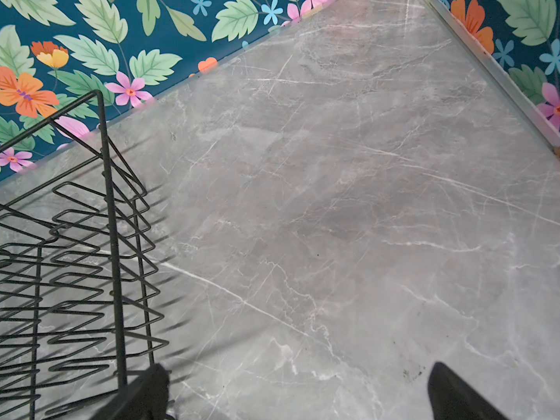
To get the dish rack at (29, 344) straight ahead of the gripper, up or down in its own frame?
Down
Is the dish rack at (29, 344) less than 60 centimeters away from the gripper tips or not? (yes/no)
Yes
